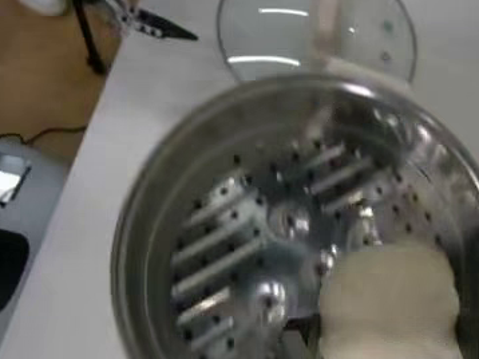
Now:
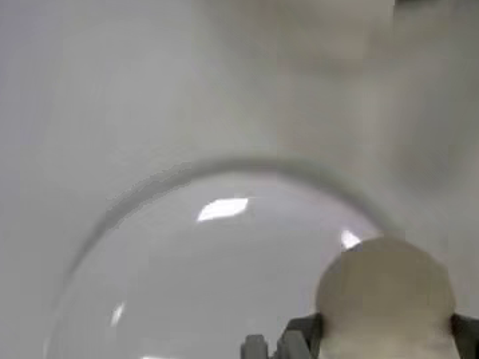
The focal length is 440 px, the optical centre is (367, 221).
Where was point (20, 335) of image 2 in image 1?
out of view
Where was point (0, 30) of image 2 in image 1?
out of view
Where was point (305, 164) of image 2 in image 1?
out of view
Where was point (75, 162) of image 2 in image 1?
out of view
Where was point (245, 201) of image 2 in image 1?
out of view
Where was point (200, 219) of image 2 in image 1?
out of view
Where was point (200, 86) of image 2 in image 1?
out of view
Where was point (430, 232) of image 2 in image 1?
out of view
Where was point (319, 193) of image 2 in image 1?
out of view
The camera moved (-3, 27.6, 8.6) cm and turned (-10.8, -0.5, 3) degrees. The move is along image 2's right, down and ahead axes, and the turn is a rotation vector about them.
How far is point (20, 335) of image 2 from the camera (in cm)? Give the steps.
Match in image 1: out of view, so can't triangulate
Depth ≈ 35.3 cm
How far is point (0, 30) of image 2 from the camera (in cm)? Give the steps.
Match in image 1: out of view, so can't triangulate
Depth ≈ 37.3 cm
